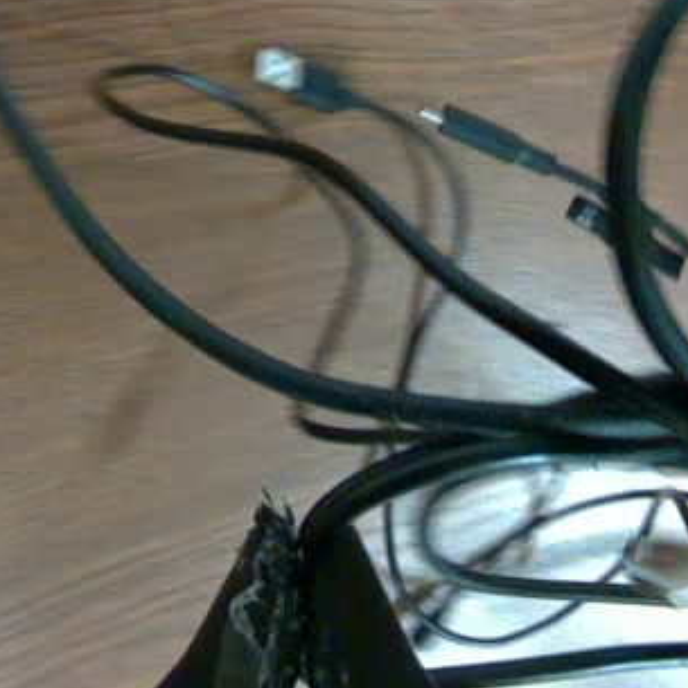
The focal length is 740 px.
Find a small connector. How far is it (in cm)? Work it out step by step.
Pixel: (287, 73)
Edge pixels: (256, 60), (360, 104)
Span in pixels = sqrt((360 - 256)**2 + (104 - 60)**2) = 113 px
Physical span ~ 3.9 cm
Depth = focal length * physical span / span in pixels = 740 * 3.9 / 113 = 25.5 cm
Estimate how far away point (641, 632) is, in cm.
32.9
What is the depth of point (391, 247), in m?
0.27
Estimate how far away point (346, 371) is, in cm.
26.8
